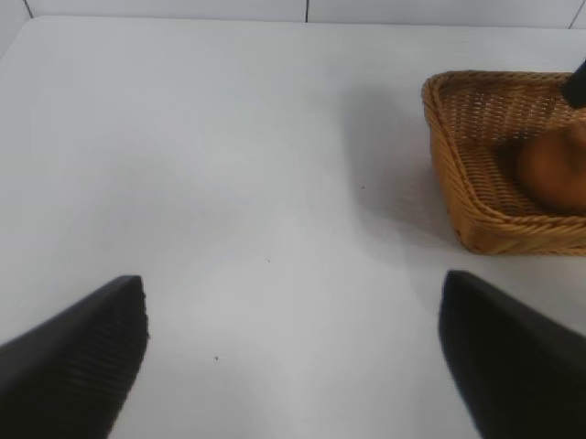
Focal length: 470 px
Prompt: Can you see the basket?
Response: Yep

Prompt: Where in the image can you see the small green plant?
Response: Can't see any small green plant

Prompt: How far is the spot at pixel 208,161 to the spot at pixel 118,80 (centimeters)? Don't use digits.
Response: Eighteen centimetres

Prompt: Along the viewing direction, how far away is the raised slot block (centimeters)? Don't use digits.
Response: Raised slot block not visible

